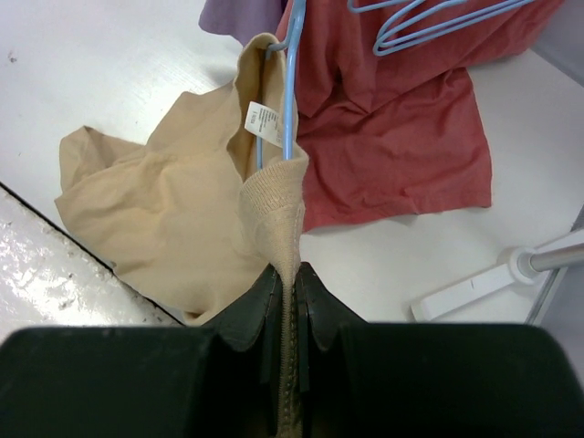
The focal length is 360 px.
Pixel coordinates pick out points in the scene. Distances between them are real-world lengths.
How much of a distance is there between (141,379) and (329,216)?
0.47 metres

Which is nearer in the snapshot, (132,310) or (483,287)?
(132,310)

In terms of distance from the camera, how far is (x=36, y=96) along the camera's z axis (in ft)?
1.62

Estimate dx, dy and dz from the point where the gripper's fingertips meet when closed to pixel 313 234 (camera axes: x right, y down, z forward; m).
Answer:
(0.034, 0.003, 0.351)

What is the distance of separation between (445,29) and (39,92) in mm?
552

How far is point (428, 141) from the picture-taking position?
0.53 meters

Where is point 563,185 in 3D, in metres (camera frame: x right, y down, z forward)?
(0.440, -0.051, 0.569)

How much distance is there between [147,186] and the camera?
1.486ft

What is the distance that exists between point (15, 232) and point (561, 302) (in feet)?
2.55

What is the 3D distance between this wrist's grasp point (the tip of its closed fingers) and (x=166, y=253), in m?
0.32

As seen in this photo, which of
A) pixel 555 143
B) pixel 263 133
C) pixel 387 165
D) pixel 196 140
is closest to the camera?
pixel 263 133

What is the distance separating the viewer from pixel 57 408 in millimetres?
30

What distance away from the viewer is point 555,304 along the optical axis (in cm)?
54.3

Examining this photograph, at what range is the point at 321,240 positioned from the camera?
19.68 inches

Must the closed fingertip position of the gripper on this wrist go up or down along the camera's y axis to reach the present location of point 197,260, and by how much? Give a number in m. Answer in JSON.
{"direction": "down", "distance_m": 0.030}

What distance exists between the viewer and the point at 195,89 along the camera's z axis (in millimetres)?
525

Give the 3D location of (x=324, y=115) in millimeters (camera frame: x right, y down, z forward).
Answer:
(50, -142, 500)

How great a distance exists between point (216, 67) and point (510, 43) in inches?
17.29

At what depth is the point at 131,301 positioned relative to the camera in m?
0.45

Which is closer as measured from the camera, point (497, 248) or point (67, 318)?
point (67, 318)

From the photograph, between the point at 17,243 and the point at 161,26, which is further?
the point at 161,26

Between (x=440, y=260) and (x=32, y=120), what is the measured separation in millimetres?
601

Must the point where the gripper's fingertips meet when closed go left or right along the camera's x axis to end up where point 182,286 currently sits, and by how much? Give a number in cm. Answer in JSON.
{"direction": "left", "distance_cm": 12.3}

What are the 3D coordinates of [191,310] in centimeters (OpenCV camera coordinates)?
(-11.4, 10.9, 41.9)

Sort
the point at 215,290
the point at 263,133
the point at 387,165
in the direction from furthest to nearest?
the point at 387,165, the point at 215,290, the point at 263,133

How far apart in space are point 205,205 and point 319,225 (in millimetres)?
155

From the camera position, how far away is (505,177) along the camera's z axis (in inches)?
21.97
